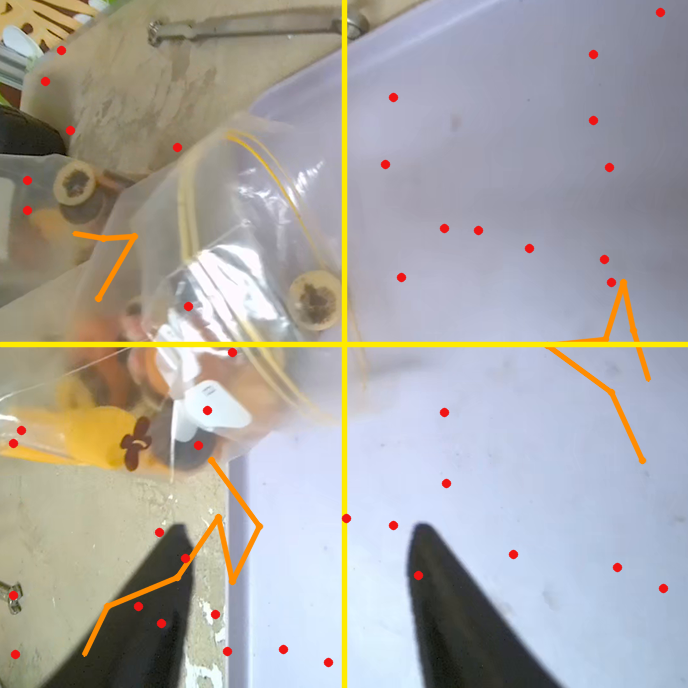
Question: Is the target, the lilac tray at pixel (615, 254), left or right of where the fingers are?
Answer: right

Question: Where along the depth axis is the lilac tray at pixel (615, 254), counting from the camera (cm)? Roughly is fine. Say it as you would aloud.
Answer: fifteen centimetres

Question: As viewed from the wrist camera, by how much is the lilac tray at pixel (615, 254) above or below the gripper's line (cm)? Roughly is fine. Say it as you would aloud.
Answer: up three centimetres

